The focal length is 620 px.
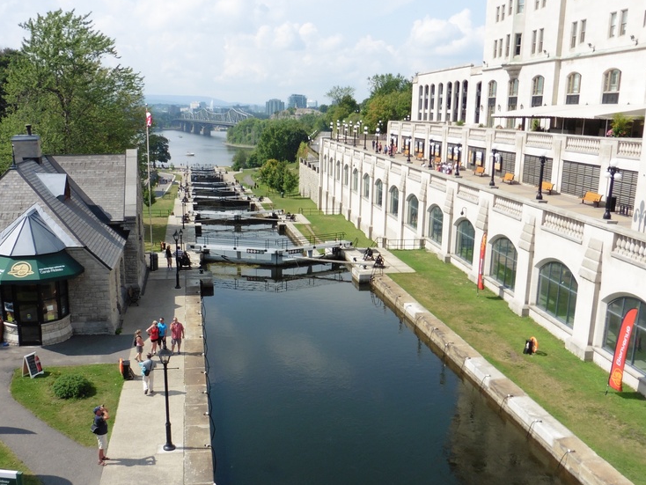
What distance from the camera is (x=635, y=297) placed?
77.7 ft

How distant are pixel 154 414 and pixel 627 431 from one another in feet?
52.3

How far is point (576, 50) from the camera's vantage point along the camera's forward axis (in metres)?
51.7

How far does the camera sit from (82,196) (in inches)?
1370

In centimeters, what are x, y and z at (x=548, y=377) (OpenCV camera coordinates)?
(913, 546, 2496)

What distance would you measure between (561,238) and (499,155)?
13210mm

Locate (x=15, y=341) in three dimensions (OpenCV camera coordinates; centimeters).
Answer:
(-1334, 428, 2647)

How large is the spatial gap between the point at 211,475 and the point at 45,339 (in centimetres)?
1329

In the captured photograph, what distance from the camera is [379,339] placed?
3217 centimetres

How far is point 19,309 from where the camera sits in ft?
86.8

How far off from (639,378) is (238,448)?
15153mm

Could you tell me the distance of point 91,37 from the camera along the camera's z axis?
5705cm

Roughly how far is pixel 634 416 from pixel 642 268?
214 inches

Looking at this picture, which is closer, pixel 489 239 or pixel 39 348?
pixel 39 348

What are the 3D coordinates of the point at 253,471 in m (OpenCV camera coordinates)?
(-2.26, 7.41, 19.68)

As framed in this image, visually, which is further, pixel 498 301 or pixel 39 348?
pixel 498 301

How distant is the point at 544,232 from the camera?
31.1 metres

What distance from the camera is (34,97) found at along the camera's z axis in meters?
55.0

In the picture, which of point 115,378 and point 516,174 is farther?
point 516,174

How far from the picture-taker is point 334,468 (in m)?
19.8

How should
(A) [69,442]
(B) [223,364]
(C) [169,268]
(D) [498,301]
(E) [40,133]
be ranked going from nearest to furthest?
(A) [69,442], (B) [223,364], (D) [498,301], (C) [169,268], (E) [40,133]

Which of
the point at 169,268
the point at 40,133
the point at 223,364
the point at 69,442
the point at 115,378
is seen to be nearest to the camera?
the point at 69,442

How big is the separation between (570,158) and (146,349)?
3023 cm
